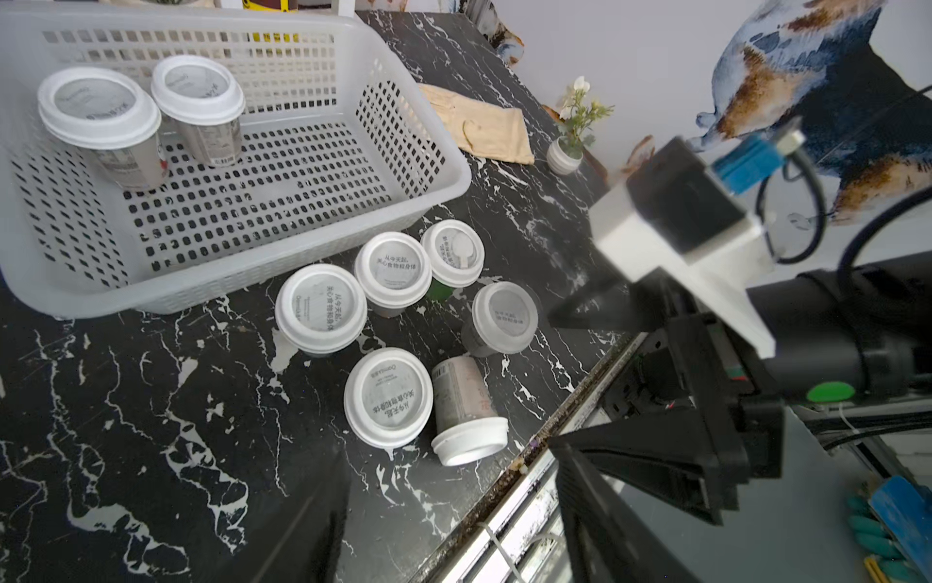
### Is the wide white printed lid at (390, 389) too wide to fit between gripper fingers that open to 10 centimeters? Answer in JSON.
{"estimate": false}

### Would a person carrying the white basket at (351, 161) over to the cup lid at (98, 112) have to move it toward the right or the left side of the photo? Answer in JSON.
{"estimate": "left"}

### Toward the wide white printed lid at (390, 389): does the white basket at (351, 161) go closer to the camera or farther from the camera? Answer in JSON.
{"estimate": "closer"}

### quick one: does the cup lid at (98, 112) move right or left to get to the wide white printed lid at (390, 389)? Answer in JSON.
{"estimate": "right"}

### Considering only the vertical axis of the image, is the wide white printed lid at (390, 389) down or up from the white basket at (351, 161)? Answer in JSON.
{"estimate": "down"}

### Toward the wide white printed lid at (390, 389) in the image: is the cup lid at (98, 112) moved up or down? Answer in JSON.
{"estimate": "down"}

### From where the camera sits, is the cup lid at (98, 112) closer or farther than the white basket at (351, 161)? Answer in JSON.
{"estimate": "closer"}

